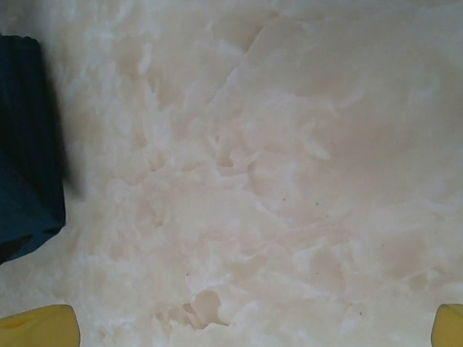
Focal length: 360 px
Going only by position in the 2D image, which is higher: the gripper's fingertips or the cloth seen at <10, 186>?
the cloth seen at <10, 186>
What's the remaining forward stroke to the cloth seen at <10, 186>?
about 8.7 inches
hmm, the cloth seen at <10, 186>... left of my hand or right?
left
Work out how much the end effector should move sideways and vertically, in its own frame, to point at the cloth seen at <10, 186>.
left by 8.5 inches, down by 2.7 inches
